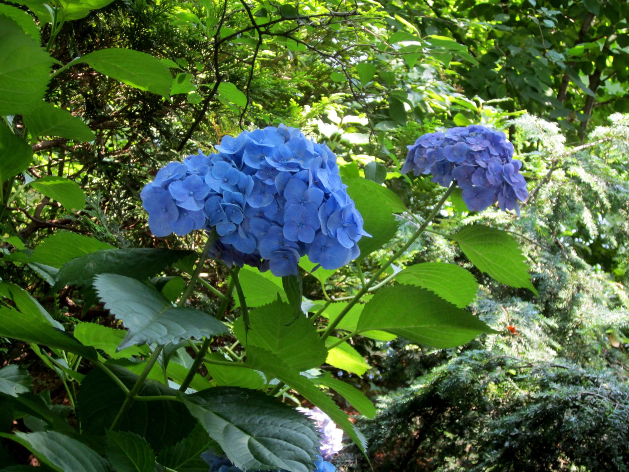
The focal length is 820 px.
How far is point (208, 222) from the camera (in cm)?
67.2
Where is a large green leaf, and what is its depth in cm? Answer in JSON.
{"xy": [118, 264], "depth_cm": 66.8}
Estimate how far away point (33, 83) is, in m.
0.71
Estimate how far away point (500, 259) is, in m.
0.91
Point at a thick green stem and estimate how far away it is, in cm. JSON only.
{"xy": [389, 264], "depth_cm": 89.4}
